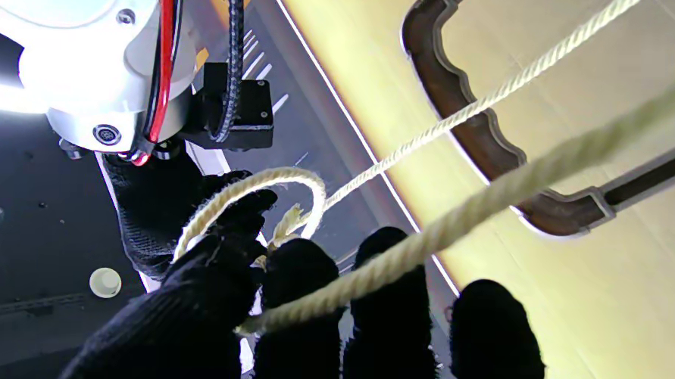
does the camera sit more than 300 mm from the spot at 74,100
nope
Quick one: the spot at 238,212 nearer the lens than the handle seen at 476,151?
nope
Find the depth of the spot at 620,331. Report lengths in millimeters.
369 mm
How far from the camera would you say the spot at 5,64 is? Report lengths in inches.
102 in
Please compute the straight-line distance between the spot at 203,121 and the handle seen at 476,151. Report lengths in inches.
6 in
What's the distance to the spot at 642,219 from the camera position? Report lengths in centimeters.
37 cm
